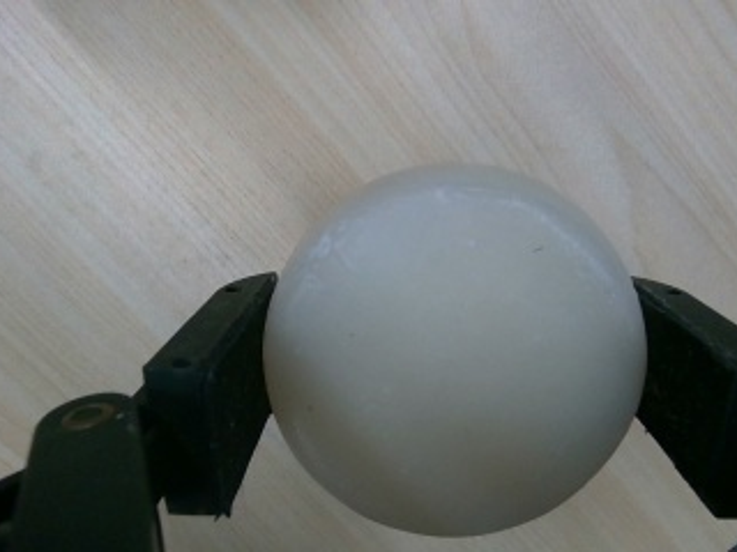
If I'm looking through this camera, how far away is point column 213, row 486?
Its depth is about 7.1 cm.
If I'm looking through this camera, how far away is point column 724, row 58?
Its depth is about 14.8 cm.
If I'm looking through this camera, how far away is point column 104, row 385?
Its depth is about 16.5 cm.
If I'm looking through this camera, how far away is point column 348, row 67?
Its depth is about 15.0 cm.
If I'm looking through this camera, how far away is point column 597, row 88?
Its depth is about 15.0 cm.
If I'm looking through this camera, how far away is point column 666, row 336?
Its depth is about 7.8 cm.
